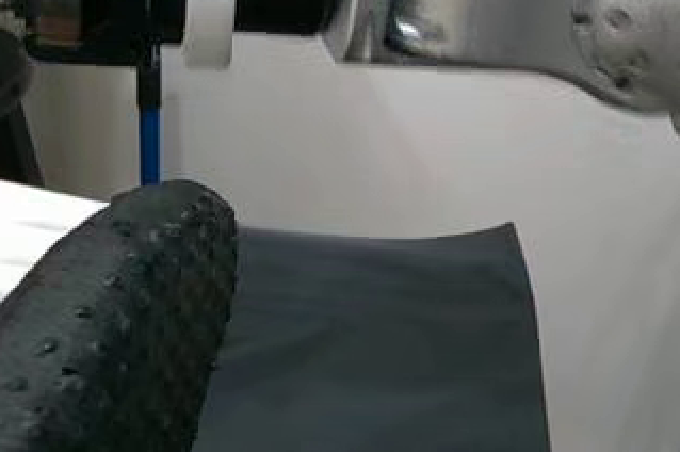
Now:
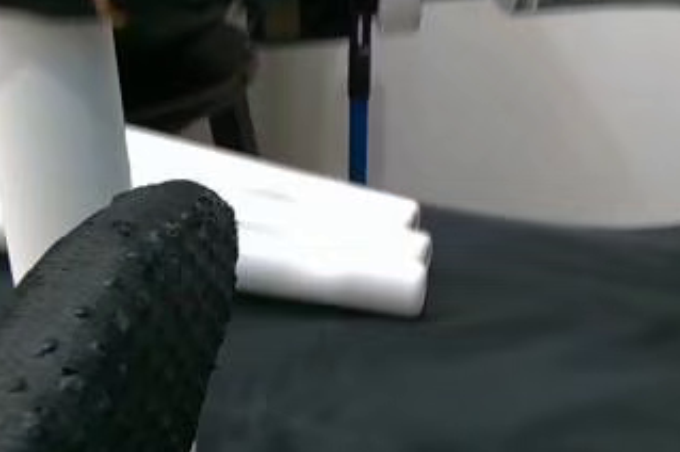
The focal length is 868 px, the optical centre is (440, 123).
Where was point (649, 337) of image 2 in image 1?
[439, 351]
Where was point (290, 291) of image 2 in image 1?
hidden
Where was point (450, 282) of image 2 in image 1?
[236, 306]
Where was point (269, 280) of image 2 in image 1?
hidden
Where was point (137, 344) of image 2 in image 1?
on the gripper
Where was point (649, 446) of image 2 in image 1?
out of view
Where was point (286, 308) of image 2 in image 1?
hidden
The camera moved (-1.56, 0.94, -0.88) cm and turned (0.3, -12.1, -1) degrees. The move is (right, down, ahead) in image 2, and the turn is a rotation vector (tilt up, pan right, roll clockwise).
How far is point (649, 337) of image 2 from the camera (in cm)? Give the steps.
Same point in image 1: (439, 351)
Lens distortion: small
Without the rotation = (439, 351) rotated by (-0.3, 12.1, 1) degrees = (621, 363)
Disparity in x = 621 - 649 = -28 px
Pixels from centre = 621 - 440 = 181 px
Depth = (focal length * move right - pixels from centre * move ahead) / disparity = (868 * (-1.56) - 181 * (-0.88)) / (-28) = (-1354.08 - (-159.28)) / (-28) = -1194.8 / (-28) = 42.7 cm
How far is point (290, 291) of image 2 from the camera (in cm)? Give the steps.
Same point in image 1: hidden, so can't triangulate
Depth ~ 42.3 cm
